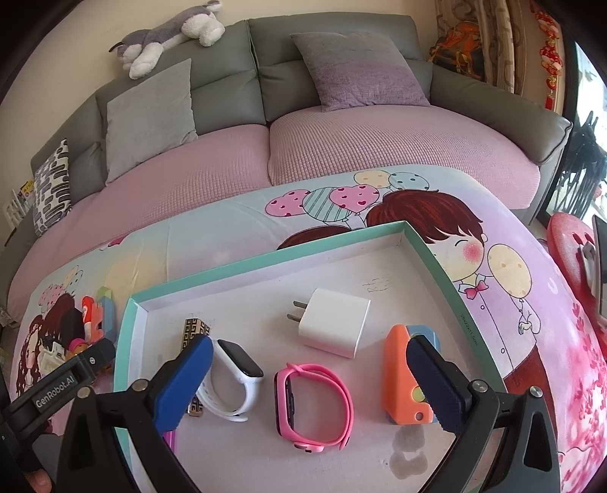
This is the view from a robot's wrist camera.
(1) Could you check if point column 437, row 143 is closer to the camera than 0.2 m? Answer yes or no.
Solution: No
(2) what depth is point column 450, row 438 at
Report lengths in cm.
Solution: Its depth is about 10.7 cm.
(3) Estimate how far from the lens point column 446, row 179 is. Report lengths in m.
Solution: The camera is 0.289 m from point column 446, row 179.
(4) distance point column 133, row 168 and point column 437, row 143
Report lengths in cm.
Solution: About 91.6 cm.
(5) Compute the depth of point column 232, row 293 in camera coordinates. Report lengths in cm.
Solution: It's roughly 21.2 cm from the lens.
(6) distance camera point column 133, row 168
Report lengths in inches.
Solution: Around 23.3 in.
